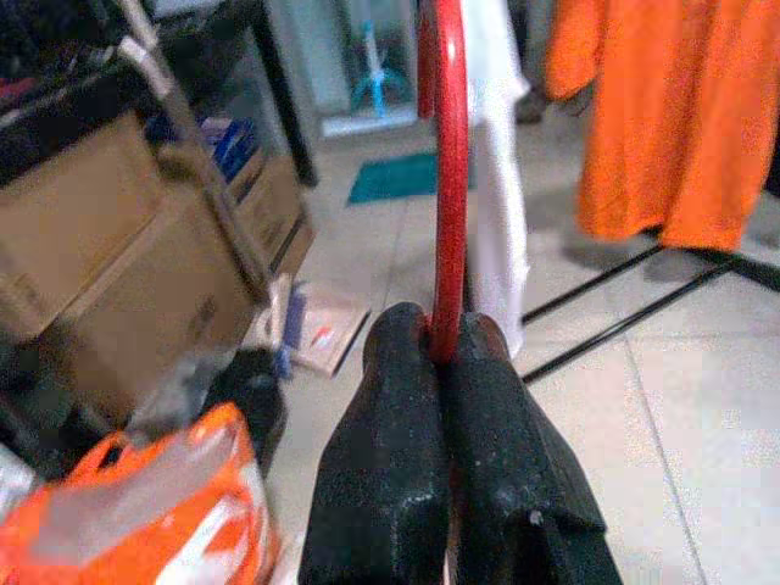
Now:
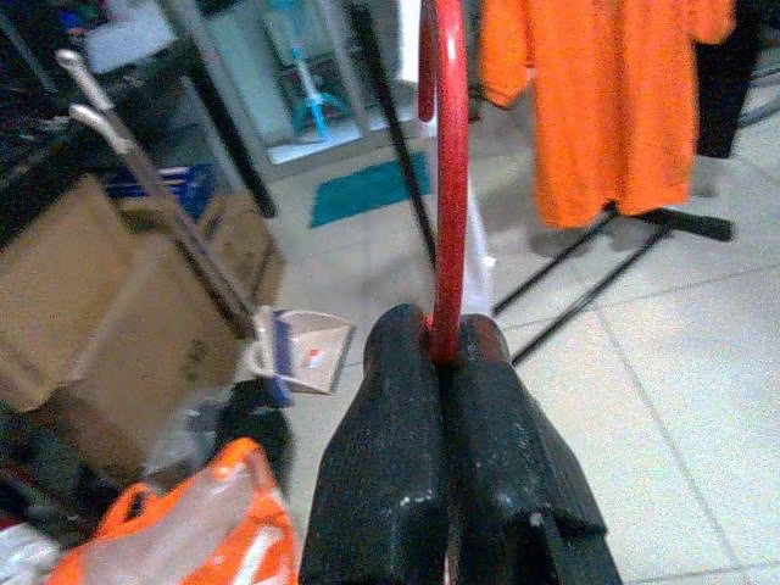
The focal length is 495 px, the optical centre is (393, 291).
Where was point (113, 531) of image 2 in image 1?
[86, 476]
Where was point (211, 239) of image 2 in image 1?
[242, 199]
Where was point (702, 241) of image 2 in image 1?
[755, 290]
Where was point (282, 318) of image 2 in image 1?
[298, 291]
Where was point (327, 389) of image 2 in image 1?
[331, 369]
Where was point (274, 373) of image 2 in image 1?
[280, 344]
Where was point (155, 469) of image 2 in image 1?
[144, 419]
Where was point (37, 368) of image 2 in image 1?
[40, 297]
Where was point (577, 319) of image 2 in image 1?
[602, 347]
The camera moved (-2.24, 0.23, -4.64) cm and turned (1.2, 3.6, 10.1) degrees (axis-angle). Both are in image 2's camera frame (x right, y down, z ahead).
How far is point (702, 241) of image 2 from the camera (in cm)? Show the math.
Match in image 1: (755, 290)
Lens distortion: small
With the camera's turn undone = (755, 290) rotated by (-1.2, -3.6, -10.1) degrees = (705, 242)
Parallax in x = 705 - 702 = 3 px, too small to triangulate
Depth by eye: about 111.3 cm
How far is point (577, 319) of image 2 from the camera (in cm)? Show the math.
Match in image 1: (602, 347)
Lens distortion: small
With the camera's turn undone = (602, 347) rotated by (-1.2, -3.6, -10.1) degrees = (574, 322)
Parallax in x = 574 - 577 = -3 px, too small to triangulate
Depth by eye: about 106.3 cm
